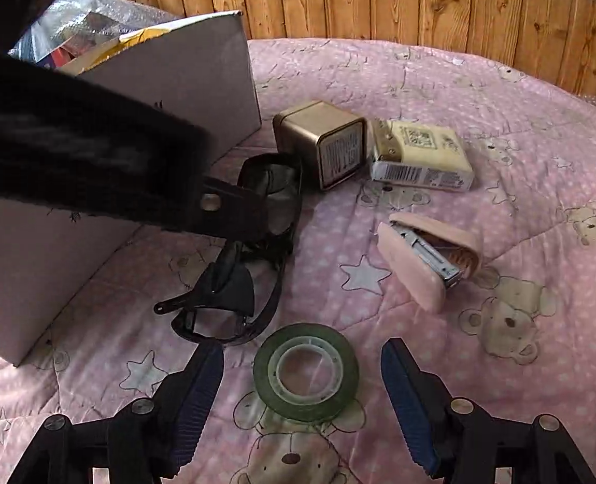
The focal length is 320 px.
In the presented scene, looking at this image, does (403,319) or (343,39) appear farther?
(343,39)

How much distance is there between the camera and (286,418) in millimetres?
126

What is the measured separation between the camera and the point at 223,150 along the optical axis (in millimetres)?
269

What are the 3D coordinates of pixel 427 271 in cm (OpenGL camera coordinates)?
(6.3, -1.4, -14.7)

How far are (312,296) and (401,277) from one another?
5.0 cm

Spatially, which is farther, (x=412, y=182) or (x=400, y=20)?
(x=400, y=20)

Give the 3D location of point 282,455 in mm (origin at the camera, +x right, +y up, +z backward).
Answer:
(-7, -91, -115)

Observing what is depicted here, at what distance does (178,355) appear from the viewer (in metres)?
0.151

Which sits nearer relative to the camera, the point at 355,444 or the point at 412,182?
the point at 355,444

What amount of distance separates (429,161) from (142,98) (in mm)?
198

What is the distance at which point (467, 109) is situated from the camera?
30.7 cm

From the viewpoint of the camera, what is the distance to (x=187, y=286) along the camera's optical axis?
0.597 ft

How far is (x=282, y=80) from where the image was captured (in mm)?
391

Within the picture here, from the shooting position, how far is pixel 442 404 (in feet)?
0.243

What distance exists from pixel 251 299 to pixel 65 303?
5.79 inches

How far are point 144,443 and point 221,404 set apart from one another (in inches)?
3.13

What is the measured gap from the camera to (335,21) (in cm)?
51.6

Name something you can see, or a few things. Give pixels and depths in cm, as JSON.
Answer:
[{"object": "green tape roll", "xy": [306, 372], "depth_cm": 13.9}, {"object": "pink blanket", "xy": [561, 127], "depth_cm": 28.6}]
